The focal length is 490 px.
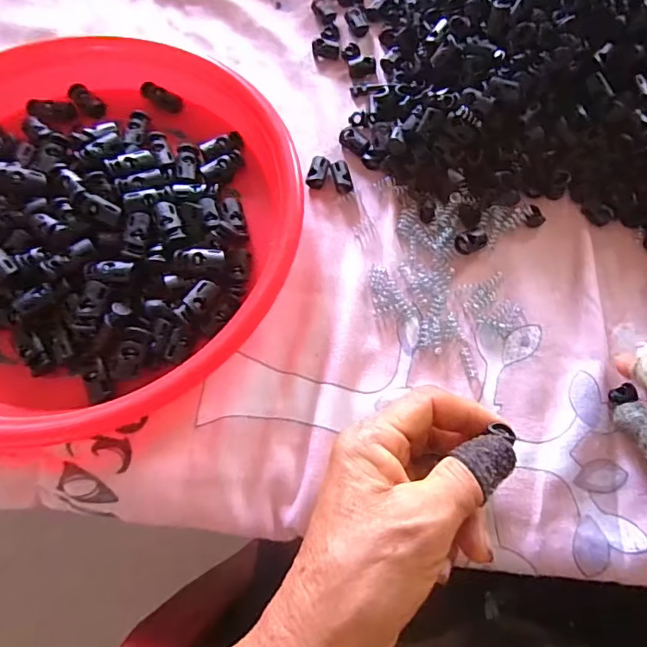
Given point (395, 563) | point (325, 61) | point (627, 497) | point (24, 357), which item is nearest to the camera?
point (395, 563)

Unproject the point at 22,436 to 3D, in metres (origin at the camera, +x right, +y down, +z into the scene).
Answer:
(-0.149, 0.055, 0.274)

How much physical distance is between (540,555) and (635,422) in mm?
84

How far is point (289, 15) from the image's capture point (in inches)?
14.51

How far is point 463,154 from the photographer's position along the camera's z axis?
294 millimetres

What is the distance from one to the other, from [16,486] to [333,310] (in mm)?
180

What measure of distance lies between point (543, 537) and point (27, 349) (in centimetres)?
28.7

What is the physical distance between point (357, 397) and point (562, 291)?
5.55 inches

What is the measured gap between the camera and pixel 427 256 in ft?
0.974

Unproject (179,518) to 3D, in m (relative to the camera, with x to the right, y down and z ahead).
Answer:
(-0.070, 0.096, 0.264)

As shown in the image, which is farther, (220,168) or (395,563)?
(220,168)

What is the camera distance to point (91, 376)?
28.0cm

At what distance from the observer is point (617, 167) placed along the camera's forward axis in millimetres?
288

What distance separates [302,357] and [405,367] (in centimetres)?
5.9

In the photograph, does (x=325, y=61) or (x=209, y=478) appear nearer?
(x=209, y=478)

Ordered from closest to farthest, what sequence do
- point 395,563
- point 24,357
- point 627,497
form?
point 395,563 → point 627,497 → point 24,357

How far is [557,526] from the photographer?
24.8cm

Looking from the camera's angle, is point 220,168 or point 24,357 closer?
point 24,357

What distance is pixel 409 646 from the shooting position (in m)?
0.298

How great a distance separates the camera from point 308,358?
285mm

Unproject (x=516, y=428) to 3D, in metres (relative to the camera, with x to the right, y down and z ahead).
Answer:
(0.107, 0.057, 0.267)

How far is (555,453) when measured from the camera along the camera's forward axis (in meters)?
0.258

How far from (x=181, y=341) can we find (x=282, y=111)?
17.5 cm
